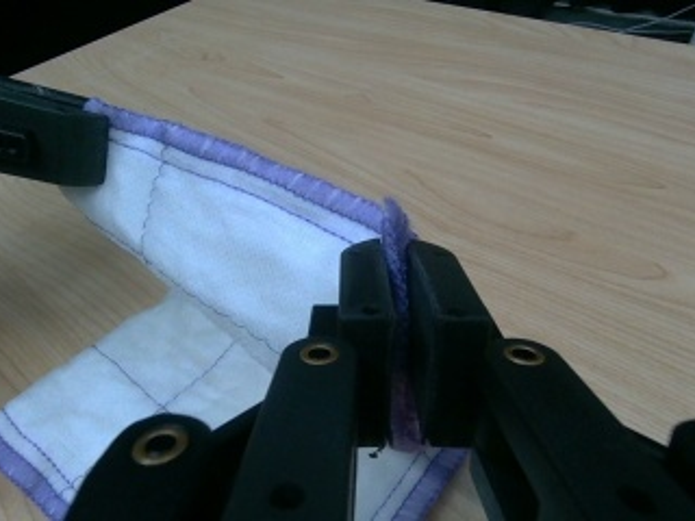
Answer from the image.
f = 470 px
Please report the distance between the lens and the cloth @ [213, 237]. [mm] The z-distance from the camera to the cloth @ [213, 237] is 112 millimeters.
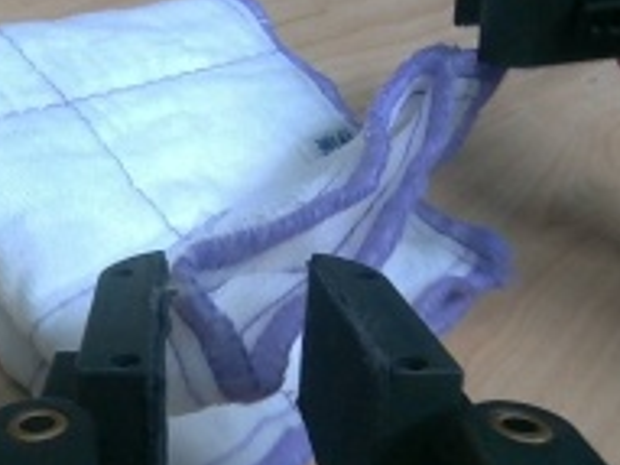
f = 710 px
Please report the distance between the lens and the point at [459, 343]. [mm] The z-distance from the camera to the point at [459, 343] is 206 millimeters.
